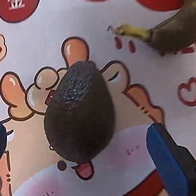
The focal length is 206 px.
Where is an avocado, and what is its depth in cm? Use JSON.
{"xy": [79, 110], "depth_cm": 14.3}
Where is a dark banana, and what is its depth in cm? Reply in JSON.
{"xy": [182, 12], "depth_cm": 18.1}
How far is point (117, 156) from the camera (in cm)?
17.8
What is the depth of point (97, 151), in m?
0.15
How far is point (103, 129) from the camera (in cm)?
14.7
